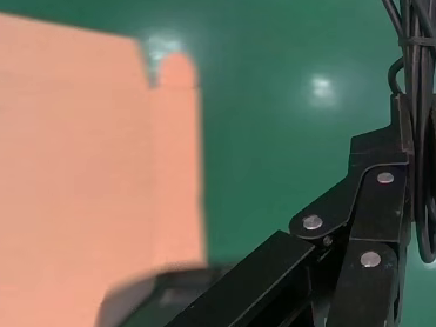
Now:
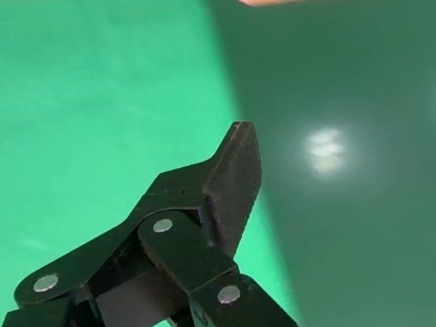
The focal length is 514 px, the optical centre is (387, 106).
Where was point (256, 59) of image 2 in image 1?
out of view
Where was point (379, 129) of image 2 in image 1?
out of view
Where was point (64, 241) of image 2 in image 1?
out of view
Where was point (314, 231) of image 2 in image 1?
out of view
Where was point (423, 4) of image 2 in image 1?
hidden
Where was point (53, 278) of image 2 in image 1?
on the gripper
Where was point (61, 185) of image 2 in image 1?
out of view
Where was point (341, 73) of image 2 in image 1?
out of view
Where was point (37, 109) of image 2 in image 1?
out of view
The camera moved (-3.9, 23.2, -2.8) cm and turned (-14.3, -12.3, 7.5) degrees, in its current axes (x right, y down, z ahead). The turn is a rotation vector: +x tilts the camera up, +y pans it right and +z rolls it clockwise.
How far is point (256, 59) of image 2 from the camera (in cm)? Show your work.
Match in image 1: out of view, so can't triangulate
Depth ≈ 54.0 cm
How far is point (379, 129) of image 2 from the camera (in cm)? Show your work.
Match in image 1: out of view, so can't triangulate
Depth ≈ 62.0 cm
